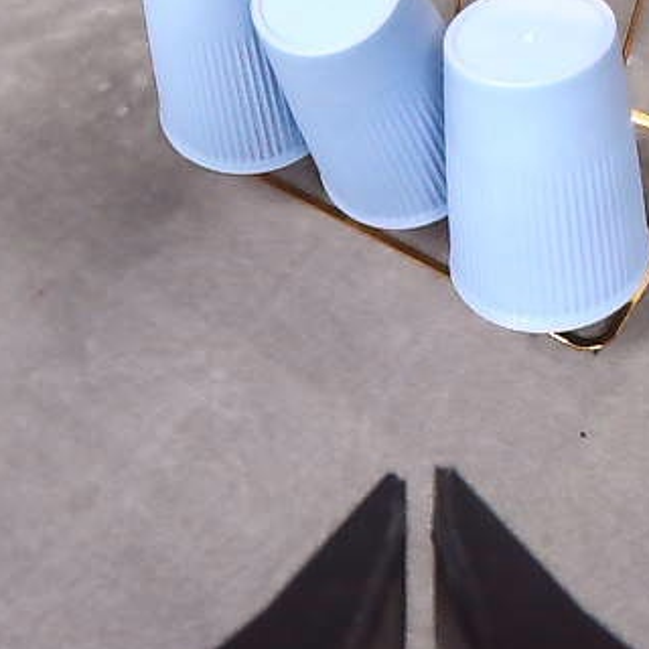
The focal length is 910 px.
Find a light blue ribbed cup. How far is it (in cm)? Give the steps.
Position in the image: (550, 244)
Opposite edges: (448, 161), (635, 154)
Span in pixels = √((635 - 448)² + (161 - 154)²) = 187 px
Real span ≈ 6.4 cm
Distance from the camera = focal length × real span / span in pixels = 910 × 6.4 / 187 = 31.1 cm
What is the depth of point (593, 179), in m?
0.305
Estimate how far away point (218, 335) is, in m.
0.418
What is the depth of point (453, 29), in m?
0.300
